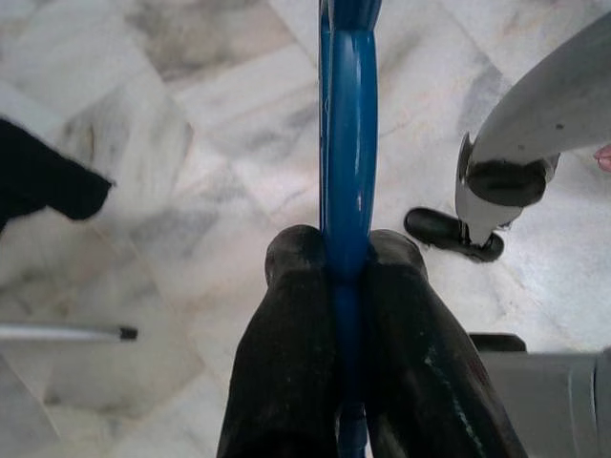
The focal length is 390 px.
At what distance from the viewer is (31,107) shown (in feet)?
2.965

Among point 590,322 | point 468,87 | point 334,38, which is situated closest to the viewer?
point 334,38

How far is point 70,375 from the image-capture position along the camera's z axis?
0.794 m

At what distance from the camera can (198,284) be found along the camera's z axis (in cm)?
79.2

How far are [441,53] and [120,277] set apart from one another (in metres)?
0.844

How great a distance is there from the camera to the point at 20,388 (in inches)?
31.56

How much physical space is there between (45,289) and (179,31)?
66.3 centimetres

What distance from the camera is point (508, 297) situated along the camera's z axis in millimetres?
734

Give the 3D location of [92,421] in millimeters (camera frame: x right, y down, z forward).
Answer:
(-437, 382, 767)

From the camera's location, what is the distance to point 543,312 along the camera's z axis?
72.4cm

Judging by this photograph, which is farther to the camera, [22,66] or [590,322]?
[22,66]

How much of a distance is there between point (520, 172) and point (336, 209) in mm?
393

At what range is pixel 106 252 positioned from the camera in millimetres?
829

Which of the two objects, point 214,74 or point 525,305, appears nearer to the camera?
point 525,305

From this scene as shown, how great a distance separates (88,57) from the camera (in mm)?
915

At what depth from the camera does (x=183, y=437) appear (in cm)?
74.1

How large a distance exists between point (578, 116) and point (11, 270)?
1.053 meters

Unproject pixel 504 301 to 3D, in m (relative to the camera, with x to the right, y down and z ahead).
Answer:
(0.365, 0.135, 0.734)

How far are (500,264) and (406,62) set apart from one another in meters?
0.474

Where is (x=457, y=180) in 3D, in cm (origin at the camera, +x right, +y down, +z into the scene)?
(18.2, -6.1, 48.2)

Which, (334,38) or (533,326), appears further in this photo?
(533,326)

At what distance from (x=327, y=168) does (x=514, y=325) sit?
2.542 ft

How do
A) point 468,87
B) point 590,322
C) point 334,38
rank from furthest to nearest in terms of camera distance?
point 468,87
point 590,322
point 334,38
